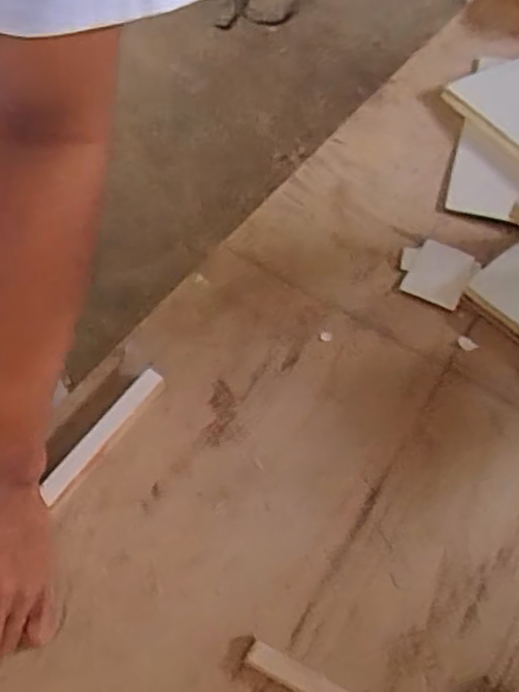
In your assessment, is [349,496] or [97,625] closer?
[97,625]

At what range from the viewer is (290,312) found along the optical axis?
0.62m

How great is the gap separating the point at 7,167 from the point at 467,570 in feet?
1.33

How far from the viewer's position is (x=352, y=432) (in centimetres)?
54.8

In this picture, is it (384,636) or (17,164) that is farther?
(384,636)

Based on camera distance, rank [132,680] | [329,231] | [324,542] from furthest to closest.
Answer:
[329,231]
[324,542]
[132,680]

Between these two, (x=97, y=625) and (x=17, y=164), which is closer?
(x=17, y=164)

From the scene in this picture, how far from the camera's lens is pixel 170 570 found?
0.47m

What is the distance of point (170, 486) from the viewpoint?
0.51 m

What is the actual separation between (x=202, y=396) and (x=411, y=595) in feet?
0.75

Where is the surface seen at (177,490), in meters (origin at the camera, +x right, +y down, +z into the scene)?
(-0.063, 0.112, 0.505)

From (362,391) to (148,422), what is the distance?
0.619 ft

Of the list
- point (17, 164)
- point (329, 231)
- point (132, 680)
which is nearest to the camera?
point (17, 164)

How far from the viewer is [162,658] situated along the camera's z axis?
0.44 meters

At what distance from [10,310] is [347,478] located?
28.7 cm

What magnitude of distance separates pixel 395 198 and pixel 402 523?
1.224 ft

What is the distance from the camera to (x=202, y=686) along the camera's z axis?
0.43m

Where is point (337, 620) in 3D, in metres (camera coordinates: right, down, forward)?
(0.056, 0.194, 0.456)

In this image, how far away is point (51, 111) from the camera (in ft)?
1.02

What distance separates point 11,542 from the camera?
1.384 ft

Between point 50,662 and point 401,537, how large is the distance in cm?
26.4

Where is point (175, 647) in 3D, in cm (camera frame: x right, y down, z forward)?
(-5.7, 20.4, 44.1)

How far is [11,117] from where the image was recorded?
0.31 metres
